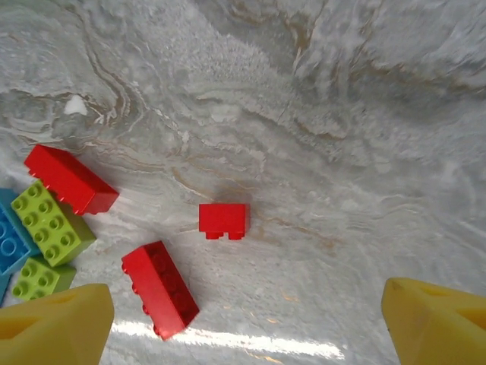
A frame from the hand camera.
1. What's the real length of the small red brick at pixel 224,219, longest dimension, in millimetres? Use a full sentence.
The estimated length of the small red brick at pixel 224,219 is 33 millimetres.
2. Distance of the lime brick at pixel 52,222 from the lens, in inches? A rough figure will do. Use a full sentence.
The lime brick at pixel 52,222 appears at a camera distance of 9 inches.
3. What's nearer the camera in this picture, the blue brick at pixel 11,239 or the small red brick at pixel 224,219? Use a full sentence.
The blue brick at pixel 11,239 and the small red brick at pixel 224,219 differ in depth, and the closer of them is the small red brick.
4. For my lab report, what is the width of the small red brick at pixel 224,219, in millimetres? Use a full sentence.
The real-world width of the small red brick at pixel 224,219 is close to 21 millimetres.
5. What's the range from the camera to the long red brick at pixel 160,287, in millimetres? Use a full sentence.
From the lens, the long red brick at pixel 160,287 is about 200 millimetres away.
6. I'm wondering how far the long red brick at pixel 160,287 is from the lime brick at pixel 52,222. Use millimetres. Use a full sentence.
From the lime brick at pixel 52,222 to the long red brick at pixel 160,287 it is 104 millimetres.
